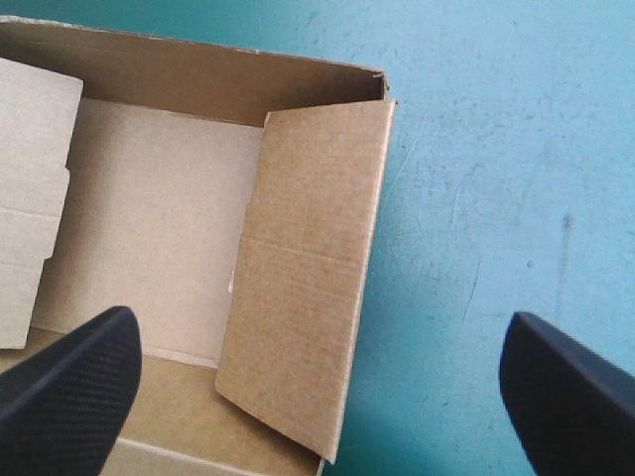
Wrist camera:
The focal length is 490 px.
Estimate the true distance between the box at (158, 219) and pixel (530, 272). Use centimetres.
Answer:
About 26.0 centimetres.
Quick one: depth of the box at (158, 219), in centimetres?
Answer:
About 35.8 centimetres.
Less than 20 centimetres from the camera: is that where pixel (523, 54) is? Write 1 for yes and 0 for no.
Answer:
0
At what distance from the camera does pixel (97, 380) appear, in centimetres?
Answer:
About 10.1 centimetres.
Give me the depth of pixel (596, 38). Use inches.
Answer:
About 13.3 inches.
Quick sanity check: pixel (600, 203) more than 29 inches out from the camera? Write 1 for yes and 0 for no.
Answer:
0
